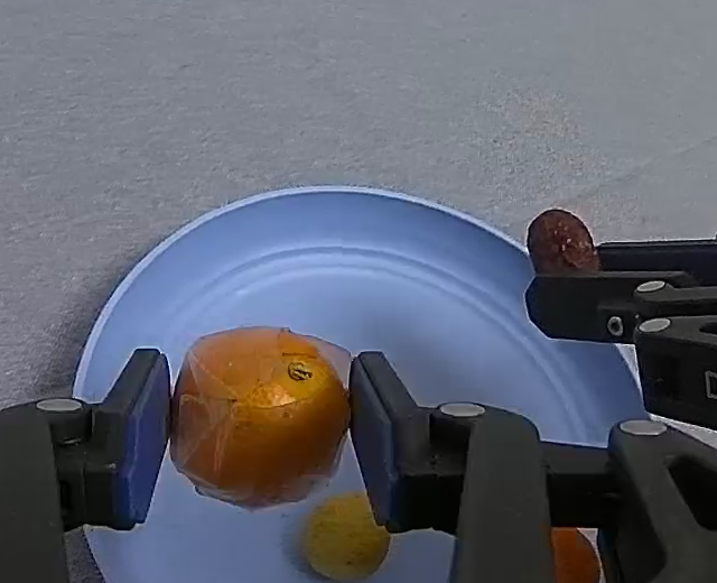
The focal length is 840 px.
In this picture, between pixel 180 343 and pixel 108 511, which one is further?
pixel 180 343

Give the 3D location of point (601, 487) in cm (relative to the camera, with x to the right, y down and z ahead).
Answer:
(3.0, 2.5, 9.9)

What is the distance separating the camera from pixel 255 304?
0.291m

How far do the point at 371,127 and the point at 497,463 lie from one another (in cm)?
28.8

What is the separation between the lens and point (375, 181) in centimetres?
35.0

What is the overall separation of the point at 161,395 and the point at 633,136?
357 mm

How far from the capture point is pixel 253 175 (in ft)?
1.089

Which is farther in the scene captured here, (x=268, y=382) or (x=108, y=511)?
(x=268, y=382)

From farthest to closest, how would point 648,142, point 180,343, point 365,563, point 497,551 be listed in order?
1. point 648,142
2. point 180,343
3. point 365,563
4. point 497,551

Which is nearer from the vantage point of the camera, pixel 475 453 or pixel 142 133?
pixel 475 453

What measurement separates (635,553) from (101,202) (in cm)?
26.1

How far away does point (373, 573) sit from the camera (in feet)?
0.822

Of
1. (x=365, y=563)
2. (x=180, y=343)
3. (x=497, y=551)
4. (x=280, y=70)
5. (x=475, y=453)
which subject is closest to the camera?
(x=497, y=551)

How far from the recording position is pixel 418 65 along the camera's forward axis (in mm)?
404

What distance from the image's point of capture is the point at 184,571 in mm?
231

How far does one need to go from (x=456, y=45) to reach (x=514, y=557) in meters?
0.382

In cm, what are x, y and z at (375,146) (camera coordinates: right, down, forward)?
(0.8, -6.3, 36.1)

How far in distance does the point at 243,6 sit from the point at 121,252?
16.0cm

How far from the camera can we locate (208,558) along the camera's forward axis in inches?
9.31

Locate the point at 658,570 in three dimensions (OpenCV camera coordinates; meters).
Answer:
(0.029, 0.027, 0.073)

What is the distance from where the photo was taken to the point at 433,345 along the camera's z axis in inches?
12.03

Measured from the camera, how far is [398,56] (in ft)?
1.318

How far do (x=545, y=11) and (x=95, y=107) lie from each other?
27.8 cm
